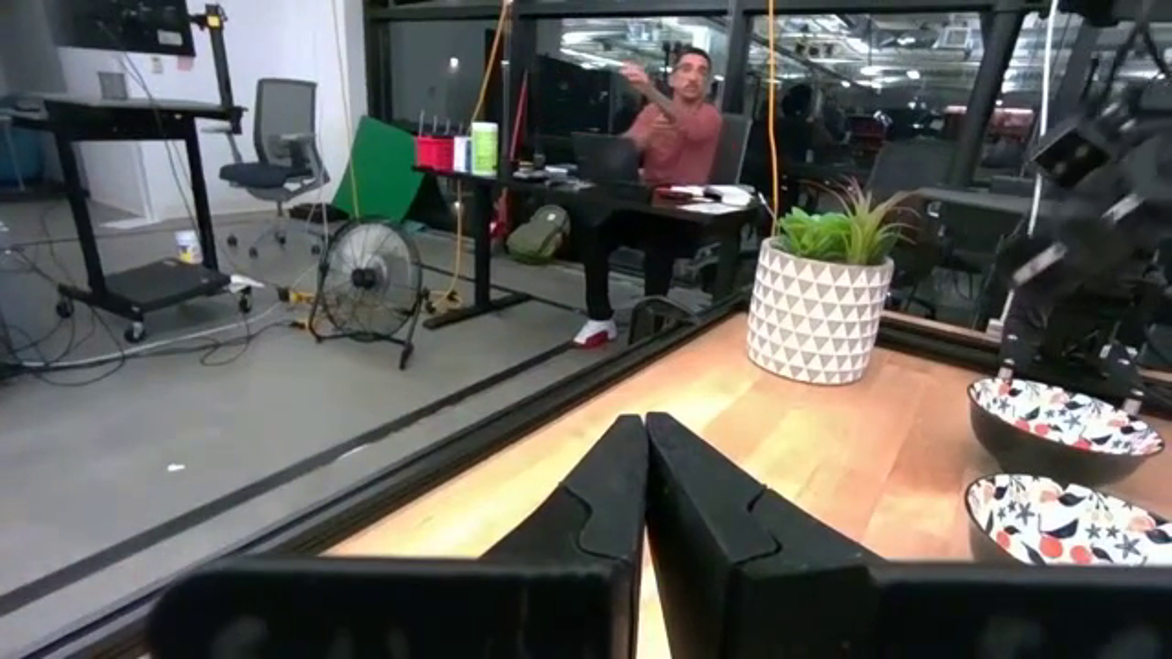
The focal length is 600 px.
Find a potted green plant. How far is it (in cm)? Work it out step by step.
Position in the image: (824, 264)
Edge pixels: (758, 267), (887, 294)
Apparent size = sqrt((887 - 758)^2 + (294 - 267)^2) = 132 px
Actual size ≈ 12.7 cm
Distance from the camera = focal length * actual size / apparent size = 600 * 12.7 / 132 = 57.7 cm
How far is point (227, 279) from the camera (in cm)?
276.7
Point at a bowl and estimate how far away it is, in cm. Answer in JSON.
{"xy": [1048, 522], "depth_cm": 35.5}
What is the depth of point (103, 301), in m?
2.488
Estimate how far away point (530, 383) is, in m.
2.399
